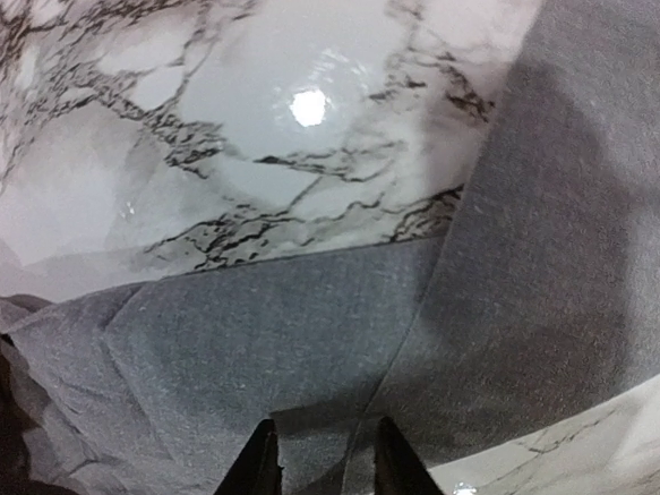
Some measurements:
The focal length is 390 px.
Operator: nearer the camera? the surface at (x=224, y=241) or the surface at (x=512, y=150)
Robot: surface at (x=512, y=150)
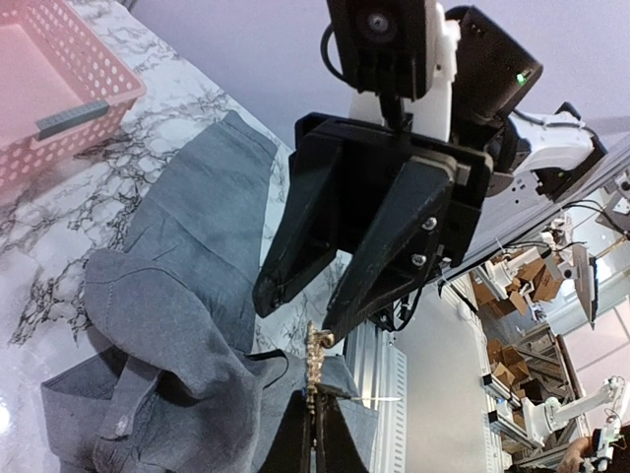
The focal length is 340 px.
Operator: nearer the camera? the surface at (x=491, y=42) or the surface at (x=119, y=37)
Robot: surface at (x=491, y=42)
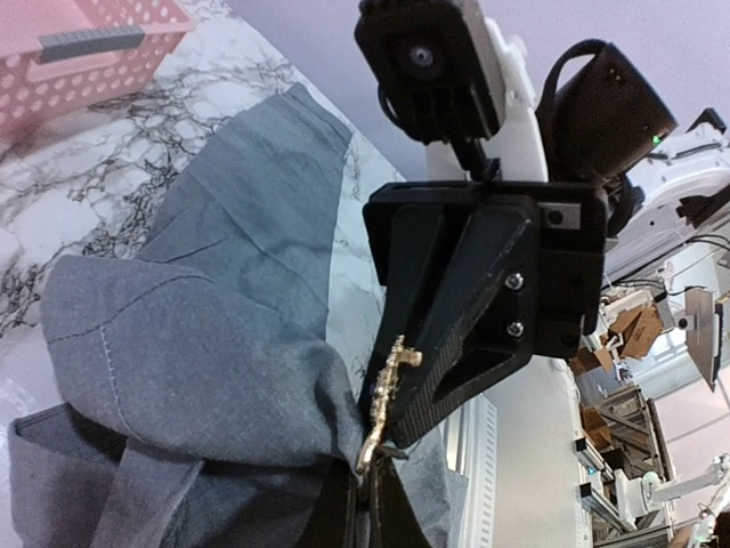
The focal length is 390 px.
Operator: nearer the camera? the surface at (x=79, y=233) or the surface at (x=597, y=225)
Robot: surface at (x=597, y=225)
